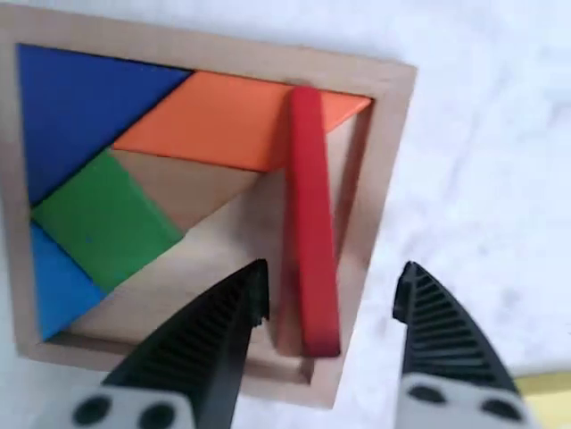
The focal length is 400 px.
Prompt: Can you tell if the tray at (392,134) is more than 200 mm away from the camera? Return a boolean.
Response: false

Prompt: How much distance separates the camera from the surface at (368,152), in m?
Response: 0.115 m

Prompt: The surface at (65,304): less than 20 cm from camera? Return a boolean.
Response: true

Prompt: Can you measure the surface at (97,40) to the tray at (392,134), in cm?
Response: 8.3 cm

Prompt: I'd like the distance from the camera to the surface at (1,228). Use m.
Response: 0.137 m

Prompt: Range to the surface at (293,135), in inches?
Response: 4.1 in

